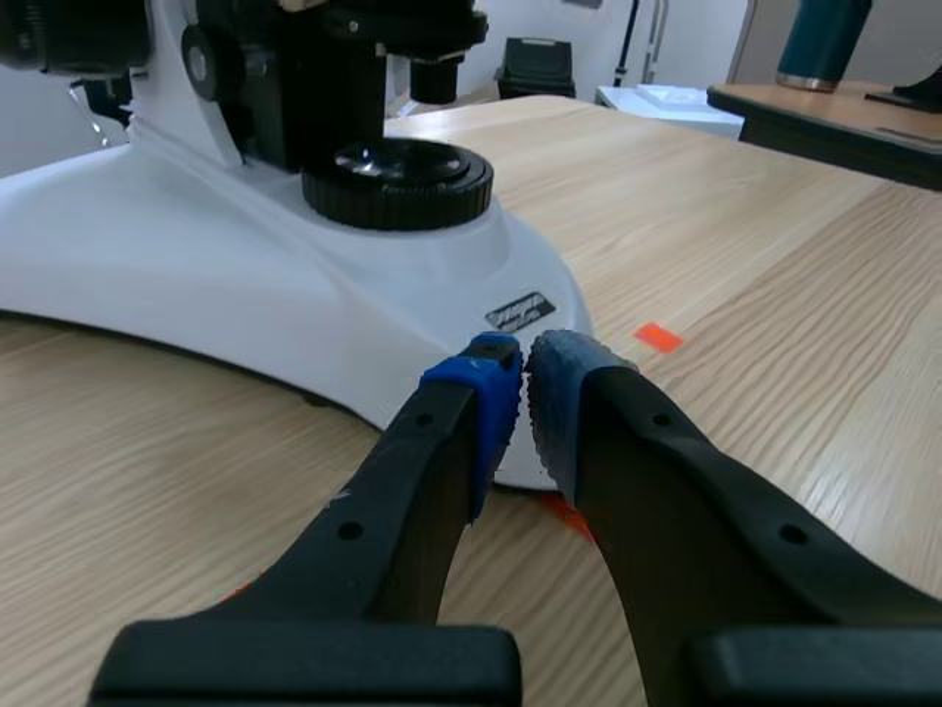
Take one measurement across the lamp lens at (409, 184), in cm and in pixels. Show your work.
True size ≈ 6.1 cm
Endpoints: (302, 184), (492, 184)
Apparent size = 492 - 302 = 190 px
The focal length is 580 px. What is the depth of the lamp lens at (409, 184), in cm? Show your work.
Distance = focal length · true size / apparent size = 580 · 6.1 / 190 = 18.6 cm
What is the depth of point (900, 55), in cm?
226.2
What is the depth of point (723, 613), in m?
0.090
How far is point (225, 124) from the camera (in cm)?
21.3
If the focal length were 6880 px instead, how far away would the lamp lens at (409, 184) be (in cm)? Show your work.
Distance = focal length · true size / apparent size = 6880 · 6.1 / 190 = 220.9 cm
